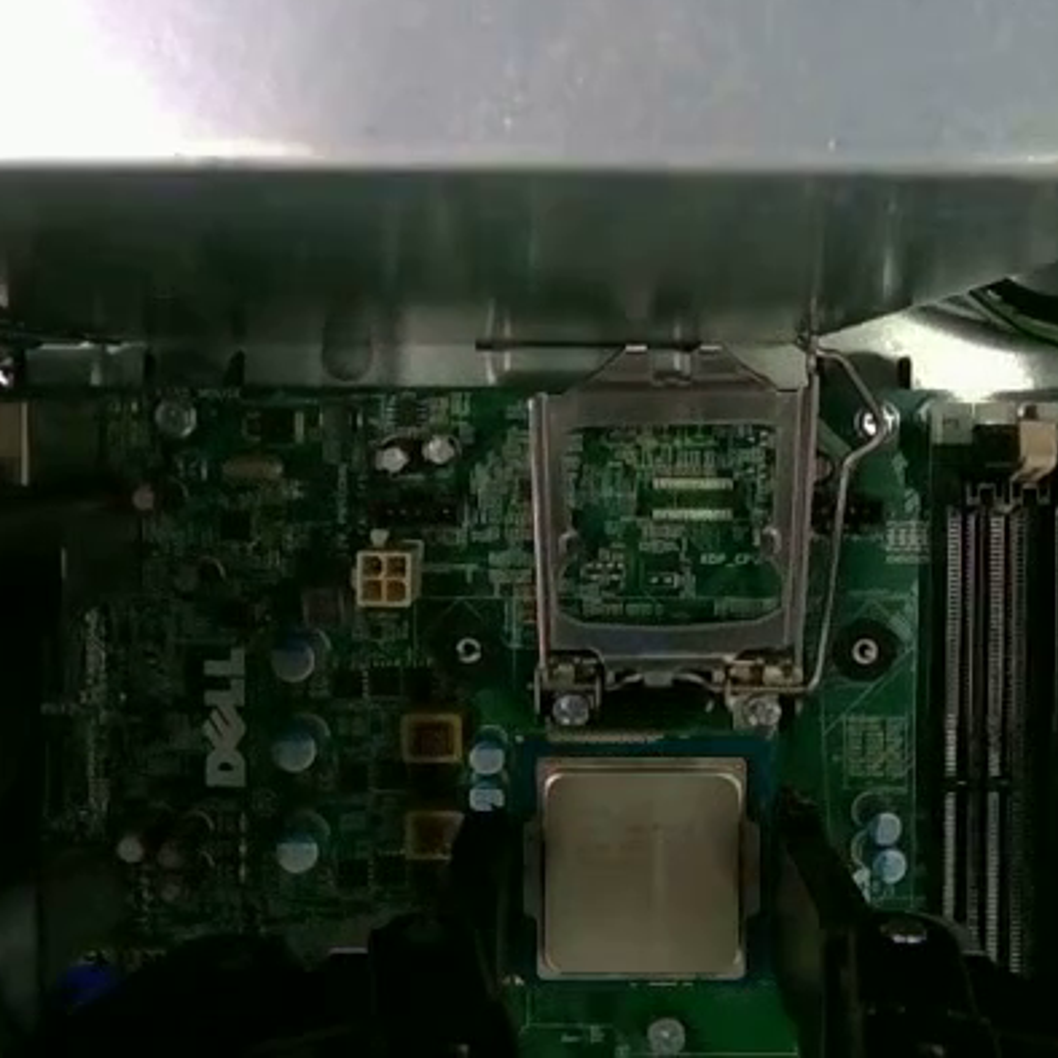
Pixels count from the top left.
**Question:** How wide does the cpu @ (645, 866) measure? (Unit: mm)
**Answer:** Probably around 29 millimeters.

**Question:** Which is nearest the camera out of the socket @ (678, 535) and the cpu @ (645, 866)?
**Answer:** The cpu is the nearer one.

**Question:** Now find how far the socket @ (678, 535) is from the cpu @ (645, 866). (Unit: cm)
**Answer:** 6.7 centimeters

